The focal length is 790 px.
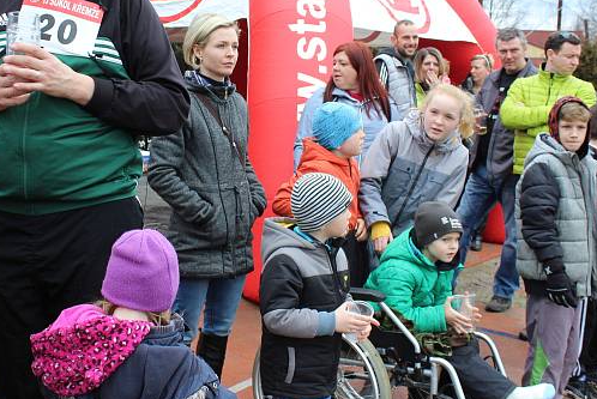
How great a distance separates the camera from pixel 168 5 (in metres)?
6.95

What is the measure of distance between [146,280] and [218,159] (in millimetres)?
1562

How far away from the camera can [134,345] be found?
2.11m

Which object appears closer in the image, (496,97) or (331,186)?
(331,186)

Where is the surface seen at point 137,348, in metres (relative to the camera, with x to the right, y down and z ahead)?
(-0.44, 0.40, 2.13)

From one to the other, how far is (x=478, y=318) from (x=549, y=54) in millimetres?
3155

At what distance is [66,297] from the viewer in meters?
2.33

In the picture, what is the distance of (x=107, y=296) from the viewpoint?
2159 millimetres

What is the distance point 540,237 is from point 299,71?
8.38ft

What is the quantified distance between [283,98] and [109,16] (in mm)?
3708

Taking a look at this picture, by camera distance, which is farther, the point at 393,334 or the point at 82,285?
the point at 393,334

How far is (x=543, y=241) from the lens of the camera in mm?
4054

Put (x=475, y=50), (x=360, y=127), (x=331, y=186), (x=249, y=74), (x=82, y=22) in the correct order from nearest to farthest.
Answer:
(x=82, y=22) → (x=331, y=186) → (x=360, y=127) → (x=249, y=74) → (x=475, y=50)

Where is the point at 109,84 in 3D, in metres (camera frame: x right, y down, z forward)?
(-0.53, -0.32, 2.18)

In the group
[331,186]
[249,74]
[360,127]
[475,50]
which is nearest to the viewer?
[331,186]

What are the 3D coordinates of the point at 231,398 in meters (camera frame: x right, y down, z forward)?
(-0.19, 0.55, 2.20)

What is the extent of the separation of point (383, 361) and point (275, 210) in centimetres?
87

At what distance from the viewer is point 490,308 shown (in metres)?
6.26

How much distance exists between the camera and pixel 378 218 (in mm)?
4313

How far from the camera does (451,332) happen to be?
3.65 meters

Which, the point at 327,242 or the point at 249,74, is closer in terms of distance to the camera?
the point at 327,242

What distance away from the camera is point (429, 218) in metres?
3.65

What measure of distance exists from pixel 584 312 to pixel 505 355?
108cm
